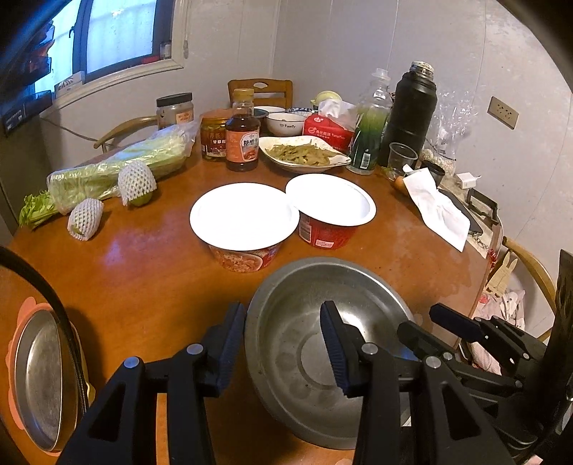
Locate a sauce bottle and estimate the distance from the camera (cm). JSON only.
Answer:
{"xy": [242, 134], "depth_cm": 32.6}

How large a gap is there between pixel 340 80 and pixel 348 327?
116.1cm

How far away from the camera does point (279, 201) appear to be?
0.778 ft

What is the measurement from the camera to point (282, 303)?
0.158 meters

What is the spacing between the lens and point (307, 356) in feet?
0.522

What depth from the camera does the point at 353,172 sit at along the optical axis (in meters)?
0.429

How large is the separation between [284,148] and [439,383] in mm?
460

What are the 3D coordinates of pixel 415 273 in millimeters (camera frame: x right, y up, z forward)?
(172, -31, 251)

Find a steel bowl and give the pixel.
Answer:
(322, 351)

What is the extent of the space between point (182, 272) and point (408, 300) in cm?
25.3

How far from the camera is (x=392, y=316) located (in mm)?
167

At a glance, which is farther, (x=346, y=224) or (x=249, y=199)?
(x=249, y=199)

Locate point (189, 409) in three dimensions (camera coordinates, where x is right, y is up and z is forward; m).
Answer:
(-0.027, -0.046, 0.047)

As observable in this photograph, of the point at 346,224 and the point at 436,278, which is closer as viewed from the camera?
the point at 346,224

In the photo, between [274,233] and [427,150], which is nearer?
[274,233]

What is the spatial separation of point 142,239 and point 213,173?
0.190 meters

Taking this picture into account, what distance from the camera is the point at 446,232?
0.319 metres

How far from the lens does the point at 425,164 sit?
1.401 feet

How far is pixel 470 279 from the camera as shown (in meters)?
0.254
